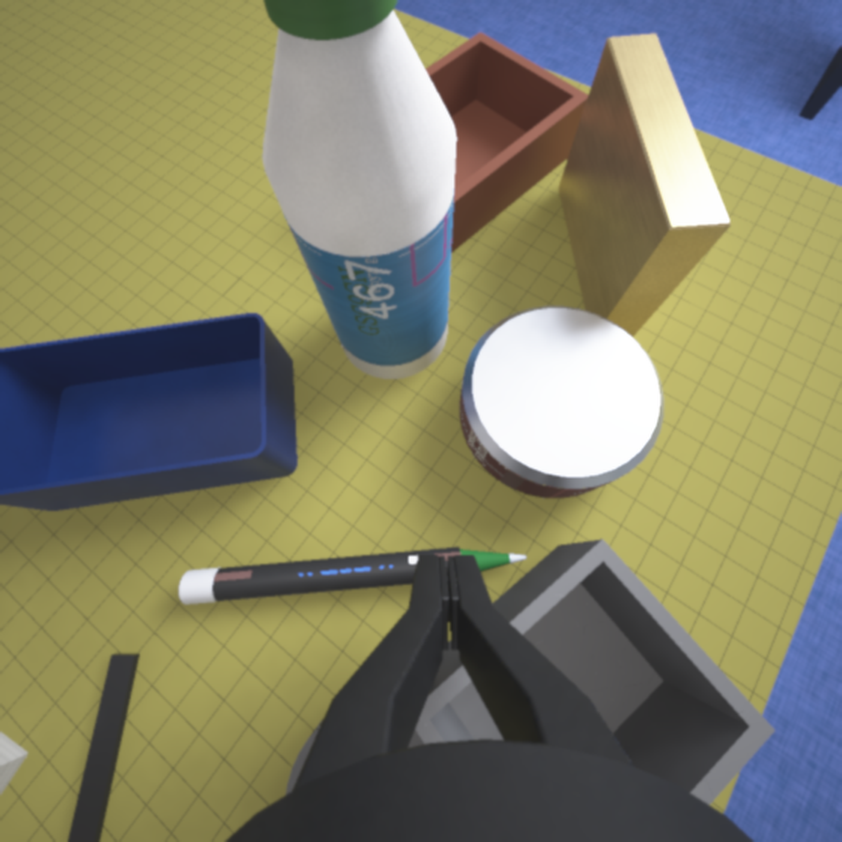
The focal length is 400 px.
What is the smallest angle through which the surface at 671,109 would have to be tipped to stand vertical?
90°
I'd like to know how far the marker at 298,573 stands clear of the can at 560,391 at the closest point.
2.7 cm
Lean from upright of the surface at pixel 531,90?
0°
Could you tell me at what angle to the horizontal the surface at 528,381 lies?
0°
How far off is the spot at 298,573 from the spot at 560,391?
13.4 cm
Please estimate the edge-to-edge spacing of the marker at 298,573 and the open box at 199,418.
3.7 cm
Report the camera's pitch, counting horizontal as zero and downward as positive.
71°
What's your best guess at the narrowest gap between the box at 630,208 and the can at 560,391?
0.8 cm
